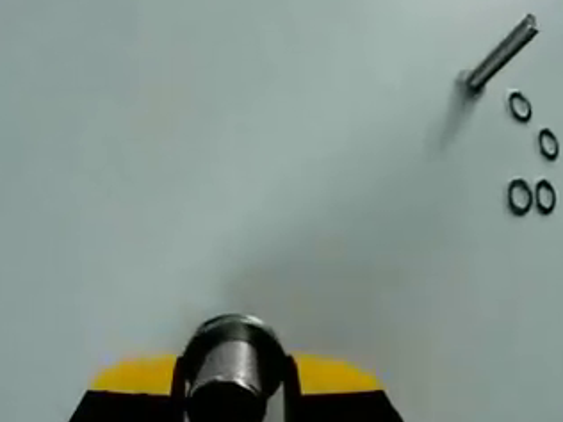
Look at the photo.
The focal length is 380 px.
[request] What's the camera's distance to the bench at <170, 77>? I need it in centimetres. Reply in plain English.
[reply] The range from the camera to the bench at <170, 77> is 16.4 cm.
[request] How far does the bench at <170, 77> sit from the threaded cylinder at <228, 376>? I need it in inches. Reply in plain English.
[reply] The threaded cylinder at <228, 376> and the bench at <170, 77> are 5.4 in apart.
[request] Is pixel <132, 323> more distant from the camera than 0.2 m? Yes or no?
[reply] No.
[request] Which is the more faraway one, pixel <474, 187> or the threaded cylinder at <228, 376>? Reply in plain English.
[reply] Of the two, pixel <474, 187> and the threaded cylinder at <228, 376>, the farther is pixel <474, 187>.
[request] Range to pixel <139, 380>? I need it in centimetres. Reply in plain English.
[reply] In this image, the depth of pixel <139, 380> is roughly 8.2 cm.
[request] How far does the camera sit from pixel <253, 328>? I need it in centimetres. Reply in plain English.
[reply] Pixel <253, 328> has a depth from the camera of 12.9 cm.
